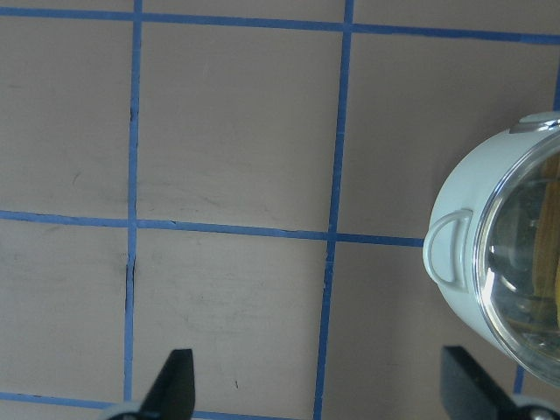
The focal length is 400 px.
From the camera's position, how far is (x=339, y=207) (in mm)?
473

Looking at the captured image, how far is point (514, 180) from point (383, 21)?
232 mm

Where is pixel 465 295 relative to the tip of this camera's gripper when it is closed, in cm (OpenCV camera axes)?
(15.5, 2.1, 21.1)

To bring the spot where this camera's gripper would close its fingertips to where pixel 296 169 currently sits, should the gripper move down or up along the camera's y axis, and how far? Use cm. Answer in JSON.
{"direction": "up", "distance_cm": 10.5}

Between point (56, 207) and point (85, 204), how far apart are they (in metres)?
0.036

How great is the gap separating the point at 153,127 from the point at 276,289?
9.42 inches

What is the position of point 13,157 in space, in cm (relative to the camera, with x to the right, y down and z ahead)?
(-32.3, -6.2, 48.1)

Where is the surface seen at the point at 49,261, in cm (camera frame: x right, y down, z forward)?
(-28.6, 6.3, 49.3)

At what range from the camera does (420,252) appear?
0.475 meters

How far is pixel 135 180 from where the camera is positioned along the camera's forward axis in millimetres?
479

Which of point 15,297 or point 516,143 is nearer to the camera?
point 516,143

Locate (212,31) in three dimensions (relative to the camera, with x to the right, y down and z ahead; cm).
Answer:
(-8.1, -20.1, 45.8)

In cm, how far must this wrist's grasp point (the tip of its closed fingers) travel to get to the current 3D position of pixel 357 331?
34.8

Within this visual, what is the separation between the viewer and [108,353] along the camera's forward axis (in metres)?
0.503

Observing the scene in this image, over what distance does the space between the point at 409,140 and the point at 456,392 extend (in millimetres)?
369

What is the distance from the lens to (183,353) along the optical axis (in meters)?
0.143

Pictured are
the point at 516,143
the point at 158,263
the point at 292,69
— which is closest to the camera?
the point at 516,143

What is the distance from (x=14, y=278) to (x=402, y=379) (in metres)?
0.492

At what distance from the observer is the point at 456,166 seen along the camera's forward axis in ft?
1.504

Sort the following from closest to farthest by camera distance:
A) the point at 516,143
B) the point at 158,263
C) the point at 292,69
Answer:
the point at 516,143, the point at 292,69, the point at 158,263

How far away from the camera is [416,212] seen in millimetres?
471

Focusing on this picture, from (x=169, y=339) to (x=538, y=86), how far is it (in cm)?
52.2

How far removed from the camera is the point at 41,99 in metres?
0.473

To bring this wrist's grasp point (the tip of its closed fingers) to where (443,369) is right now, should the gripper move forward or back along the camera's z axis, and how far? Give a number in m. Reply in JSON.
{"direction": "back", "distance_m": 0.018}

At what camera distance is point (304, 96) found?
46.1 centimetres
